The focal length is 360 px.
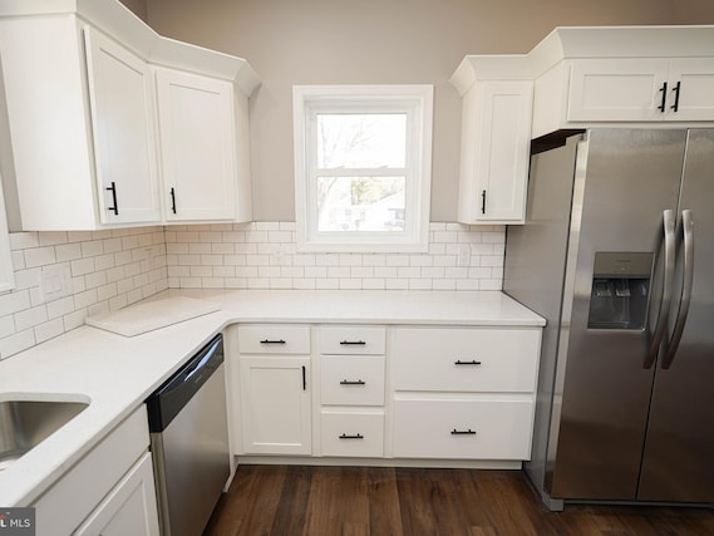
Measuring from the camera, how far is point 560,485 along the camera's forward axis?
1.77m

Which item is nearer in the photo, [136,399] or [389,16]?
[136,399]

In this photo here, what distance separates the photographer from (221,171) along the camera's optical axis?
203 cm

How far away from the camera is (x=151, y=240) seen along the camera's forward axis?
7.46 feet

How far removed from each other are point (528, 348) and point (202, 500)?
169 centimetres

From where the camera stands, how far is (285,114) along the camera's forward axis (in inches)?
90.4

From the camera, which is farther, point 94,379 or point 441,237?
point 441,237

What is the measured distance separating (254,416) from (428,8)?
8.58ft

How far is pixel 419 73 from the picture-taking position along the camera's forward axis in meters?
2.25

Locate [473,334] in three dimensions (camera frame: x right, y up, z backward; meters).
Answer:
(0.61, -0.35, -1.88)

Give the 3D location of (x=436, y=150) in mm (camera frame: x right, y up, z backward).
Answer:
(510, 765, -2325)

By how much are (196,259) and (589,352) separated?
2.35 meters

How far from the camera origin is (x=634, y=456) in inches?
68.4

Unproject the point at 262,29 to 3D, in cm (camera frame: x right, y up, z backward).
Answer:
(-59, 149, -221)

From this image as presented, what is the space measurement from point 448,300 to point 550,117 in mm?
1103

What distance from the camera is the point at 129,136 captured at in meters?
1.57

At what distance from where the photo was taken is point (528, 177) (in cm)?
202

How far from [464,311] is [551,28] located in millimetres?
1821

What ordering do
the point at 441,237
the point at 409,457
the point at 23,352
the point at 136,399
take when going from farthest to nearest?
the point at 441,237
the point at 409,457
the point at 23,352
the point at 136,399

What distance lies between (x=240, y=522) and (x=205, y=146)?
193 cm

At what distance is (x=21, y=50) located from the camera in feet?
4.19

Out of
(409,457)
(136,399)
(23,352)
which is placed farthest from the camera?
(409,457)
